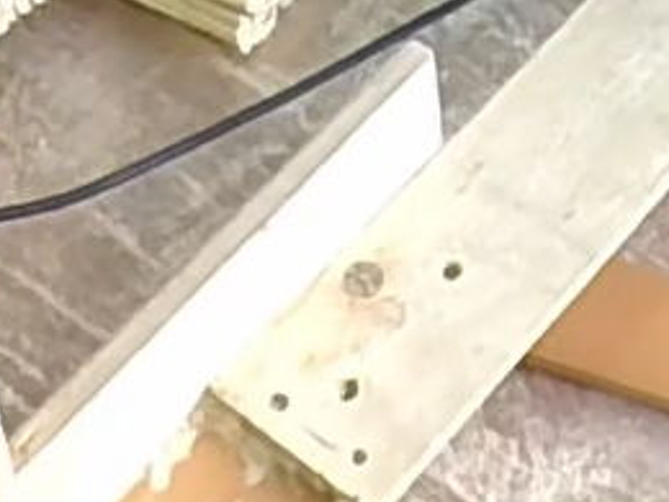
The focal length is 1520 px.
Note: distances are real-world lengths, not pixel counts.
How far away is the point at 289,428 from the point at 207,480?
0.033 m

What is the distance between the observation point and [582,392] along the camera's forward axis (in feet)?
2.209

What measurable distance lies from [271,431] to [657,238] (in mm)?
252

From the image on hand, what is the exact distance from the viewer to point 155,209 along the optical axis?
74.9cm

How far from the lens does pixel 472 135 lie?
58.5 cm

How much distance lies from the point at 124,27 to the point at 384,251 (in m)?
0.296

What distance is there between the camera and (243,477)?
528mm

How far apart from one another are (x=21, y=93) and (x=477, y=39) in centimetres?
23.1

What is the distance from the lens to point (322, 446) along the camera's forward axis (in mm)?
524

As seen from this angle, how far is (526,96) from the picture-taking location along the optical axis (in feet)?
1.947

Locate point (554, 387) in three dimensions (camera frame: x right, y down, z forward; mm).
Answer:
(98, 61, 676)

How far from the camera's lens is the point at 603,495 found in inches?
25.52

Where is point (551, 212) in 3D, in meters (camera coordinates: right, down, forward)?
(0.081, -0.014, 0.563)

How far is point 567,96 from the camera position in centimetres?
58.9

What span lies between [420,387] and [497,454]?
144mm

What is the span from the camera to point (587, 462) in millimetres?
657

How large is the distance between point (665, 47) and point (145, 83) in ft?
0.976

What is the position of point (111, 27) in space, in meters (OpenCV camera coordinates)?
(-0.113, -0.115, 0.804)
